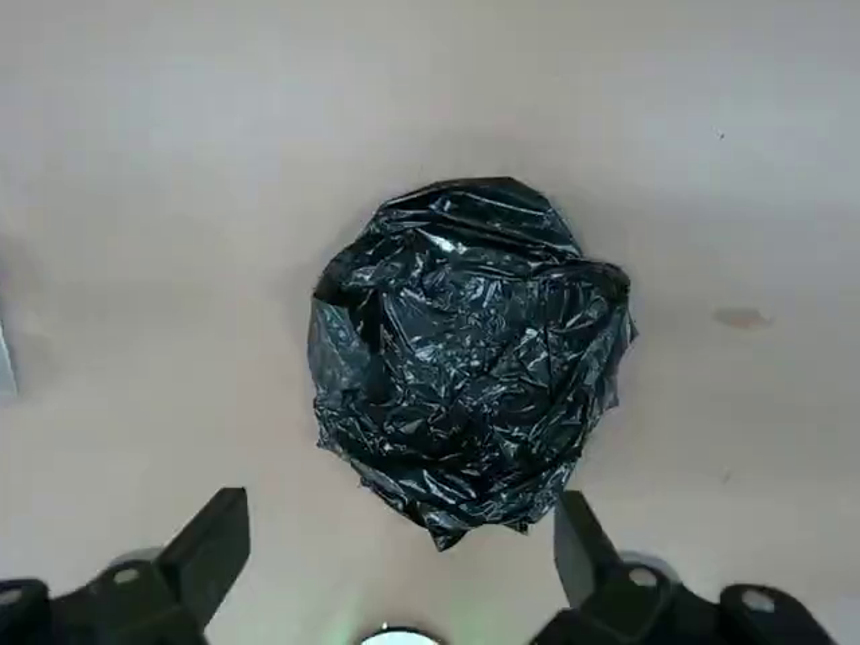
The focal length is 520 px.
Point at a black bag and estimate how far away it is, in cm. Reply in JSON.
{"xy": [470, 356], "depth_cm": 56.8}
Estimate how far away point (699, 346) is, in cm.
57.6
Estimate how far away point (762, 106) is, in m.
0.500
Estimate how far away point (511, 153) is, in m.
0.511
